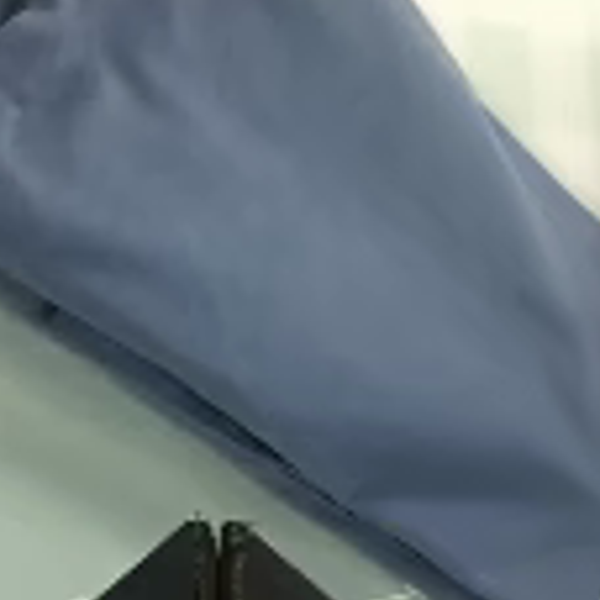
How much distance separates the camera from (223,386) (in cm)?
37.6

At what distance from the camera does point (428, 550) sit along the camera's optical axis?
0.432m

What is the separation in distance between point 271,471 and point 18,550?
0.304ft

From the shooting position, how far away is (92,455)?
35.6 cm

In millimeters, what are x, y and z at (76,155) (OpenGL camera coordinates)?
(-63, 41, -356)

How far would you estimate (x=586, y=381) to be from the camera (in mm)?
510

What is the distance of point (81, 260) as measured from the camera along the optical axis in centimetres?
35.2

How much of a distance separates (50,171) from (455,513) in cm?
19.0

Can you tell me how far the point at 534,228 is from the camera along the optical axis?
48.5cm

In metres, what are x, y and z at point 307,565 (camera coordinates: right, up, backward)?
(0.003, -0.086, -0.407)

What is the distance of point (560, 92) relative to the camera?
0.520m

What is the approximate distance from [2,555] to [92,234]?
9.2 centimetres

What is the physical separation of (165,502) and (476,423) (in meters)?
0.122

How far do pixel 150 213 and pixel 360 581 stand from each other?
0.477 ft

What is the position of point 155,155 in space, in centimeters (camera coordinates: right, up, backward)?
(-4.3, 4.3, -37.8)

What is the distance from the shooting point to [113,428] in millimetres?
362

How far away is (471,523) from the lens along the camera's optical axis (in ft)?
1.462

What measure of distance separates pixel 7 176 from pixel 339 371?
12.5 cm
